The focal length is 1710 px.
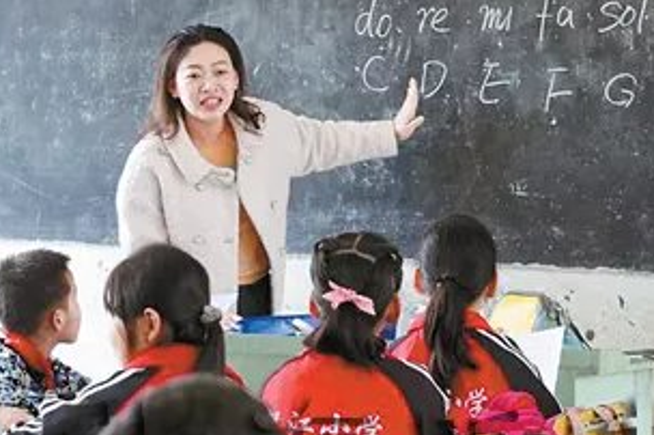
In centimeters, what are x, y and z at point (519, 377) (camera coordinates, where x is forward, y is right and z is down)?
(314, 36, 30)

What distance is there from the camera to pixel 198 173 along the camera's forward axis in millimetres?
4329

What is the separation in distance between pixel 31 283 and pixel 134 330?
64 cm

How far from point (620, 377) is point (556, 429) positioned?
1043 millimetres

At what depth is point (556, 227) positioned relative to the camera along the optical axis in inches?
184

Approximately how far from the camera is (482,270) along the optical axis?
323 cm

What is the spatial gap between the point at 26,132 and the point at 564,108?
1662 millimetres

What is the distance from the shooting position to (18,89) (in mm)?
5227

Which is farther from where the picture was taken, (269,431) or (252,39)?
(252,39)

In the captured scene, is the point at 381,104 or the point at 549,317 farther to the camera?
the point at 381,104

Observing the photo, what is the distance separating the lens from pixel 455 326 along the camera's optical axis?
3164mm

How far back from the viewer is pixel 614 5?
4587 millimetres

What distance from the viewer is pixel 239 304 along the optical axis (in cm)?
445

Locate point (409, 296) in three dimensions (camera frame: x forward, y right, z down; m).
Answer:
(4.48, 0.22, 0.21)

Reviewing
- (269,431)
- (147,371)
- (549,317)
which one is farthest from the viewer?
(549,317)

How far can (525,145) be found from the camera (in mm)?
4680

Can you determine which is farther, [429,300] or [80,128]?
[80,128]

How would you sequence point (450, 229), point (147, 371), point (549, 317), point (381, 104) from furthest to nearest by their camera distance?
point (381, 104) → point (549, 317) → point (450, 229) → point (147, 371)

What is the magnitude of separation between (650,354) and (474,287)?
139 centimetres

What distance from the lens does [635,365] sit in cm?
415

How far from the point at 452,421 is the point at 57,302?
850 millimetres

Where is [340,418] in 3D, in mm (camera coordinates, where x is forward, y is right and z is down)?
(2790, 23, 328)

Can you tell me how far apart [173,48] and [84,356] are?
1.27 m
